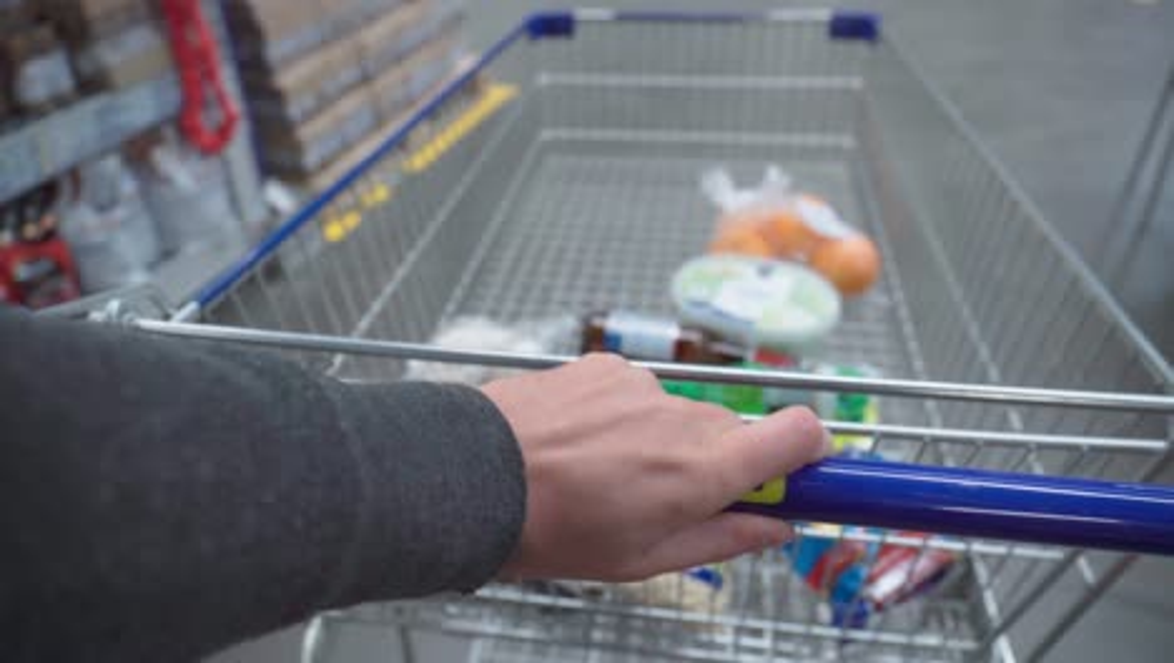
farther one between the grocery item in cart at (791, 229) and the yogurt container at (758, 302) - The grocery item in cart.
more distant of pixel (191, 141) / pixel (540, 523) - Pixel (191, 141).
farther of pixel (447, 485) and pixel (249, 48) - Pixel (249, 48).
